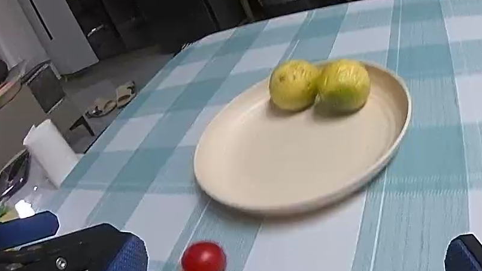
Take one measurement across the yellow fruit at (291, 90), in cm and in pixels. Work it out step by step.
Physical span ≈ 5.1 cm
Edge pixels: (288, 111), (297, 60)
Span in the image = sqrt((297 - 288)^2 + (111 - 60)^2) = 52 px
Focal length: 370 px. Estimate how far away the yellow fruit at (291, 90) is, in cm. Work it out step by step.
Distance from the camera = focal length * physical span / span in the image = 370 * 5.1 / 52 = 36.3 cm
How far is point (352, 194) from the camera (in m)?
0.27
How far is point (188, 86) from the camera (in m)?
0.54
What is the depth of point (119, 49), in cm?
254.9
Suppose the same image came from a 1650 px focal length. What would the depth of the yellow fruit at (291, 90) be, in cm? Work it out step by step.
Distance from the camera = focal length * physical span / span in the image = 1650 * 5.1 / 52 = 161.8 cm
